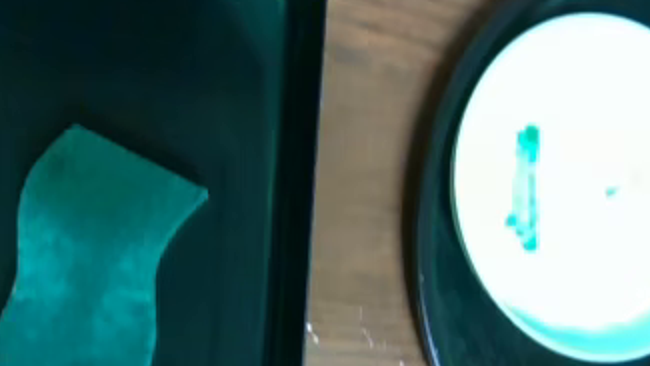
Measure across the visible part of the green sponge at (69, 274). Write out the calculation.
Physical span ~ 6.4 cm
Endpoints: (16, 255), (155, 307)
Span in pixels = sqrt((155 - 16)**2 + (307 - 255)**2) = 148 px
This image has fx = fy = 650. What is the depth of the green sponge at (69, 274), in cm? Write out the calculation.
Depth = focal length * physical span / span in pixels = 650 * 6.4 / 148 = 28.1 cm
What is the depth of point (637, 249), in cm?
37.2
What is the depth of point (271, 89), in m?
0.33
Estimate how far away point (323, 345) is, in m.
0.33
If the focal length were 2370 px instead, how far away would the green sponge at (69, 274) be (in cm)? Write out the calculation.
Depth = focal length * physical span / span in pixels = 2370 * 6.4 / 148 = 102.5 cm
